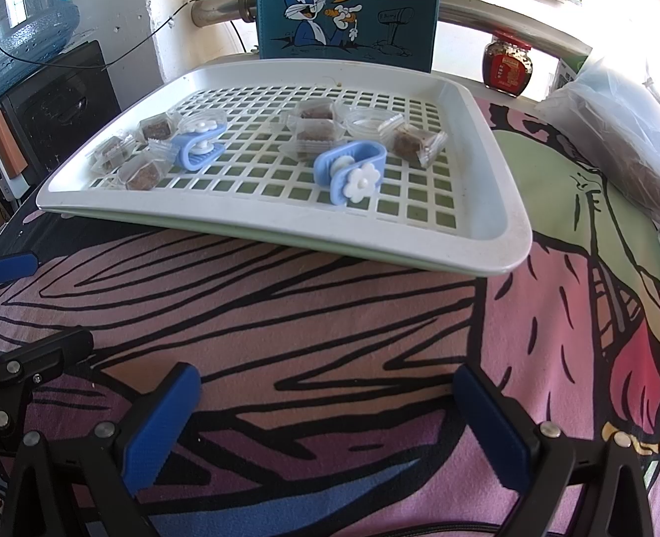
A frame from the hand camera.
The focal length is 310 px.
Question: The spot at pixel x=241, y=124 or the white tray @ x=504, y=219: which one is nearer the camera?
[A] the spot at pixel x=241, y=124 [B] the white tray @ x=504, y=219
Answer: B

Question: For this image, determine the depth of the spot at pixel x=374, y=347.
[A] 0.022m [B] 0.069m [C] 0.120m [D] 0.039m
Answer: C

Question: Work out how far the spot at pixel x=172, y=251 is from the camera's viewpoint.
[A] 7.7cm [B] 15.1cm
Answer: B

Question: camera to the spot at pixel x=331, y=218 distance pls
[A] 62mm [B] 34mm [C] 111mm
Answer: C

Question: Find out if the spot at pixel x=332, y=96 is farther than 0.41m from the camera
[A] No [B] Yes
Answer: A

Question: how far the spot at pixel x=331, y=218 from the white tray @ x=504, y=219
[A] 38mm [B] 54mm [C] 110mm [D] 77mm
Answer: D

